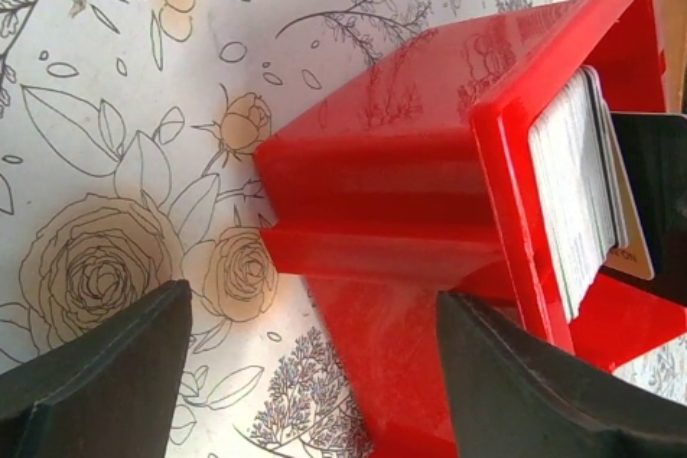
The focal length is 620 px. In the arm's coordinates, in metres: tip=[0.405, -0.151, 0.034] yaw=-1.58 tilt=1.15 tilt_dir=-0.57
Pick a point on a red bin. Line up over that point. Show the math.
Red bin: at (399, 182)
Spot straight below the gripper: (238, 285)
Gap right in the picture ≈ 0.003 m
Gap up in the picture ≈ 0.026 m
Picture right, in the arm's axes = (cos(yaw), sin(yaw)) = (cos(-1.58), sin(-1.58)) = (-0.009, -1.000)
Picture up, in the arm's axes = (-sin(yaw), cos(yaw)) = (1.000, -0.009)
Move = gap right · picture right + gap up · picture up = 0.003 · (-0.009, -1.000) + 0.026 · (1.000, -0.009) = (0.026, -0.003) m
New position = tip + move = (0.405, -0.151) + (0.026, -0.003) = (0.431, -0.154) m
Distance to move = √(0.026² + (-0.003)²) = 0.026 m
Lined up already (within 0.02 m)? 0.026 ≥ 0.02, so no
